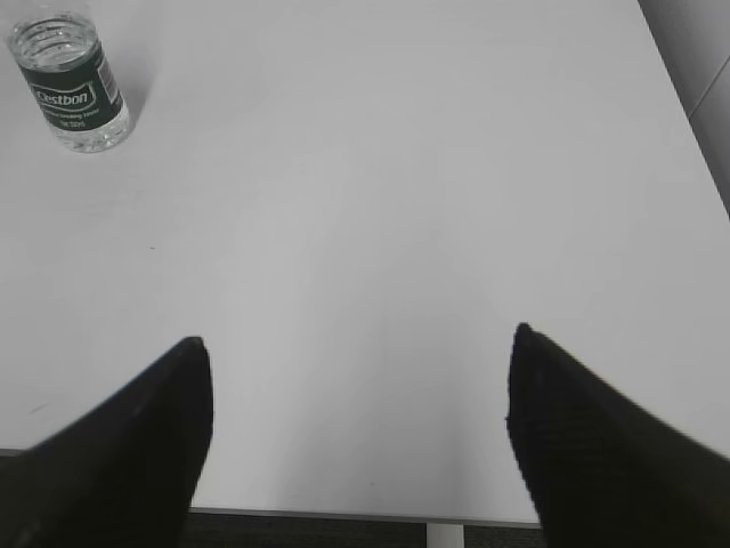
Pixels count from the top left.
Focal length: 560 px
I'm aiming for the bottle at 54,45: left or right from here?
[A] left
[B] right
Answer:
A
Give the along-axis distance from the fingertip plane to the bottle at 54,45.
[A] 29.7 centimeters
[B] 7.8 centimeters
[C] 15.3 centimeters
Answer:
A
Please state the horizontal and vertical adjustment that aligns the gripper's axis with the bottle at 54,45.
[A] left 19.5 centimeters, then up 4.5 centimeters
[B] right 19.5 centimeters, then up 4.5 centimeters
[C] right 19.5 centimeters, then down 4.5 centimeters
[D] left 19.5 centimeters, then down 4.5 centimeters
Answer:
A
